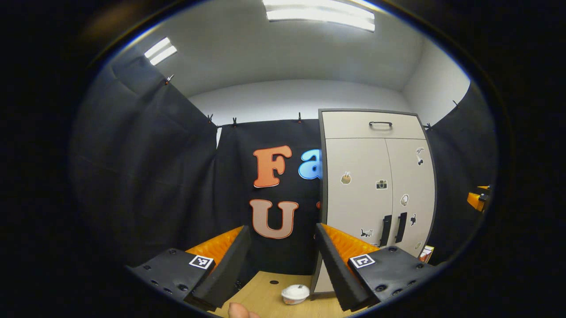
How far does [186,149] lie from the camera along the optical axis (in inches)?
27.42

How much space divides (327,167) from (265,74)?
7.161 feet

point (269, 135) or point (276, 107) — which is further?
point (276, 107)

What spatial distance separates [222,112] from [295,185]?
1668 mm

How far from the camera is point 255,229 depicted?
84.1 cm

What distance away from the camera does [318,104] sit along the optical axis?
5.766 ft

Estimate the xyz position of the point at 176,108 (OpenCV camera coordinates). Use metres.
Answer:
(-0.601, -0.329, 0.577)

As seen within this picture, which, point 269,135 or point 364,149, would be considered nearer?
point 364,149

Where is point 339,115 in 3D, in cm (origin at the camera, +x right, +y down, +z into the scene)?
(24.9, -22.1, 55.8)

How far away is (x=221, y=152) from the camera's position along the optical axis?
39.67 inches

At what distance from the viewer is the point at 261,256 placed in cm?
77.6

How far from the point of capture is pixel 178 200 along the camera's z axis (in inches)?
21.73

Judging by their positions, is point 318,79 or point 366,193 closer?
point 366,193

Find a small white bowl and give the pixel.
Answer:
(295,293)

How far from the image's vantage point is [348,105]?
170.2 centimetres

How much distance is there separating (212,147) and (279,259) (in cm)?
108.0

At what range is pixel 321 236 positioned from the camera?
11.8 cm

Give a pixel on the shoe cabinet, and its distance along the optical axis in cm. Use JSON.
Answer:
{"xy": [376, 194], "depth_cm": 41.1}

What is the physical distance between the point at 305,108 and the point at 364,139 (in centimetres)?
142.4
